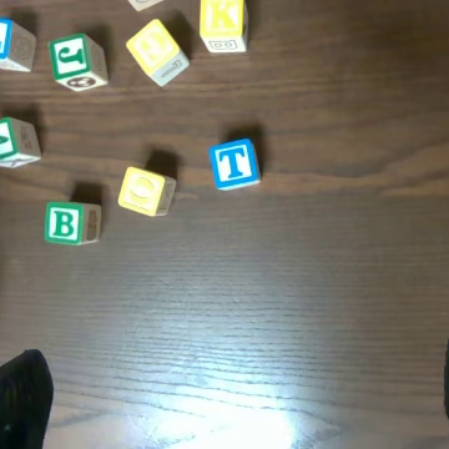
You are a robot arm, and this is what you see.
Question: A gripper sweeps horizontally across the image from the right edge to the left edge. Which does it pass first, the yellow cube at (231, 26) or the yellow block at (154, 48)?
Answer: the yellow cube

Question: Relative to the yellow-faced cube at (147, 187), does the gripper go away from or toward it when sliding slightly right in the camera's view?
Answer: away from

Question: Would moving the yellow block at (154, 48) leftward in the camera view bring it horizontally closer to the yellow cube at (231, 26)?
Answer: no

